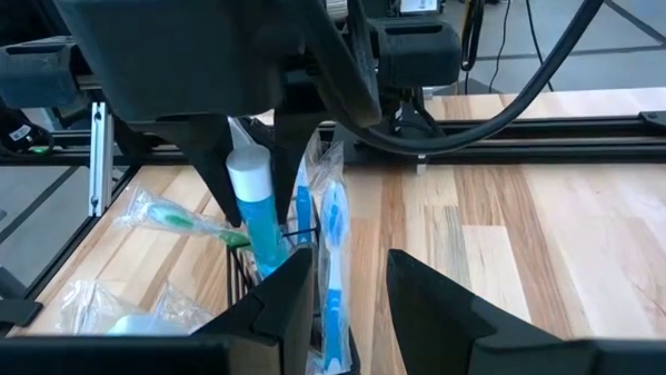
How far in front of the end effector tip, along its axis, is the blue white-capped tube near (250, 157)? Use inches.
Close to 3.0 in.
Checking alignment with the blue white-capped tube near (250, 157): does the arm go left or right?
Left, as far as I can tell.
